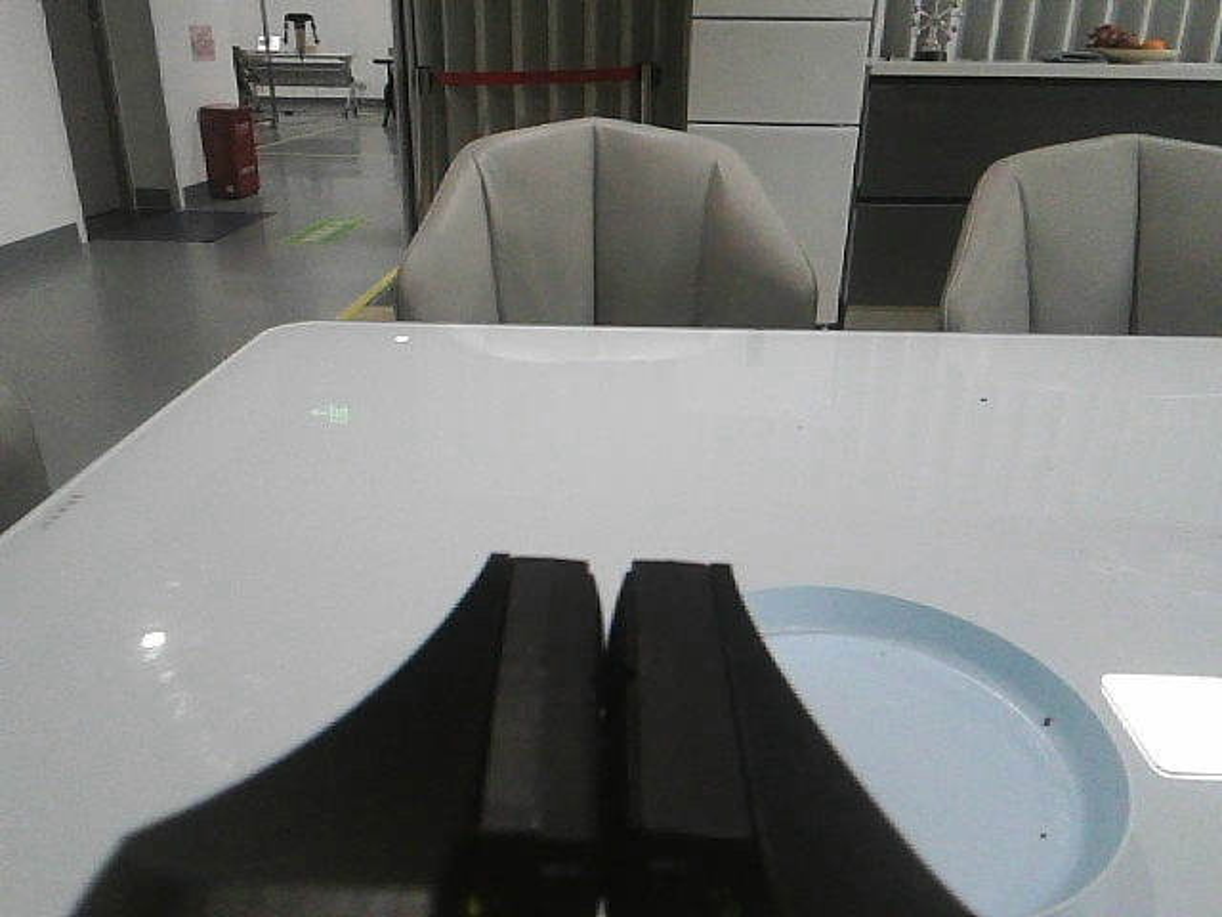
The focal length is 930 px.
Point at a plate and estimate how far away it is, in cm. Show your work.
Location: (955, 747)
Opposite edges: (841, 588), (1091, 882)
Size in pixels = √((1091 - 841)² + (882 - 588)²) = 386 px
True size ≈ 16.3 cm
Distance from the camera = focal length × true size / size in pixels = 930 × 16.3 / 386 = 39.3 cm
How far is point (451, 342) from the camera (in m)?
0.847
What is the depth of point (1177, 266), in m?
1.043
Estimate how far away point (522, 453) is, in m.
0.625
